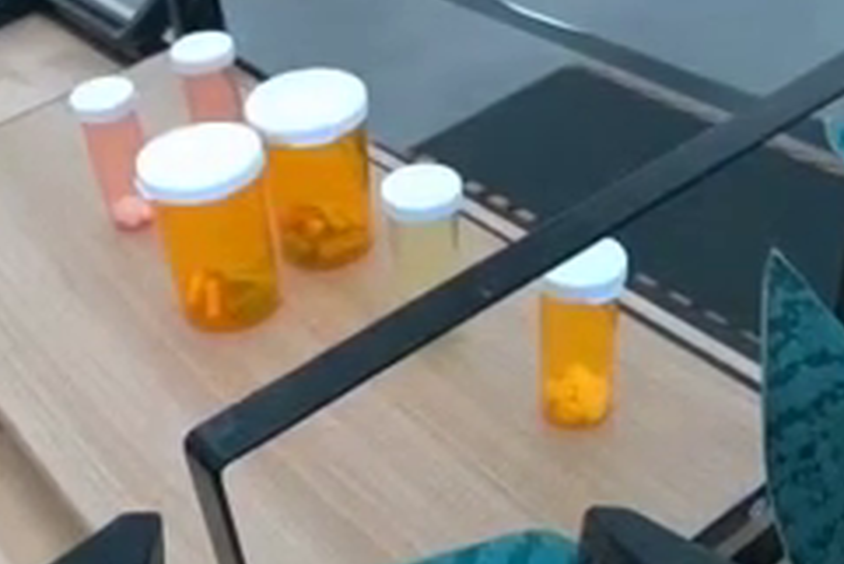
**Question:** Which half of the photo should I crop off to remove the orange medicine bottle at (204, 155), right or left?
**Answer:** left

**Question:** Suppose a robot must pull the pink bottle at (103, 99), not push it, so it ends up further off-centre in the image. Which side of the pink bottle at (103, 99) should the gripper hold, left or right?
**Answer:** left

